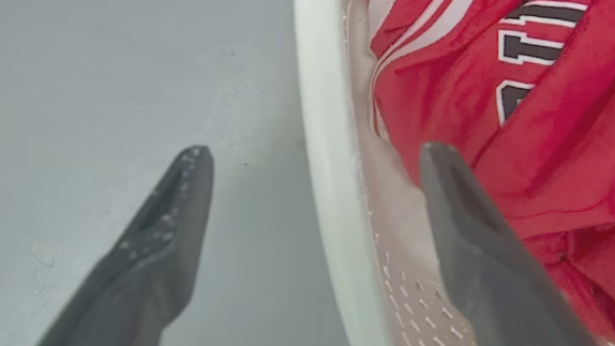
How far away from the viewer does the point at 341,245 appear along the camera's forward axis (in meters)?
0.12

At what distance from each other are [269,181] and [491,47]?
138mm

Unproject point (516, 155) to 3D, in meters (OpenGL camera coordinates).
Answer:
(0.089, 0.007, -0.221)

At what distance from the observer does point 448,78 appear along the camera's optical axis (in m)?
0.24

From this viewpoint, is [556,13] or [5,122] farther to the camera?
[5,122]

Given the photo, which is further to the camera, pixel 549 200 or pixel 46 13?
pixel 46 13

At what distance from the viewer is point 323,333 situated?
0.30 meters

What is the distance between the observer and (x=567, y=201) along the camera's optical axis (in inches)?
8.12

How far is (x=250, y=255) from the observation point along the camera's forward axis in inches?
11.78

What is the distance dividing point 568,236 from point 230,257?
0.17 meters

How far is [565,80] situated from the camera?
0.21 m

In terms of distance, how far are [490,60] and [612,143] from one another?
0.205 ft

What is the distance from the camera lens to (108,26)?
11.64 inches

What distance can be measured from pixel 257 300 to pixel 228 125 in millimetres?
99

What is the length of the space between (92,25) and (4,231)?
128 mm

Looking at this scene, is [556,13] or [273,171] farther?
[273,171]

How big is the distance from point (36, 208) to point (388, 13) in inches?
8.75

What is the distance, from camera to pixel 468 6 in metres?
0.24

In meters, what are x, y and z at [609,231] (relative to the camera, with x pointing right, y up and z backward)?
(0.125, -0.025, -0.214)

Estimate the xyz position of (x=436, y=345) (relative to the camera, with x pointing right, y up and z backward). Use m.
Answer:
(0.049, -0.066, -0.204)

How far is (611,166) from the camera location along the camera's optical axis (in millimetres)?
197
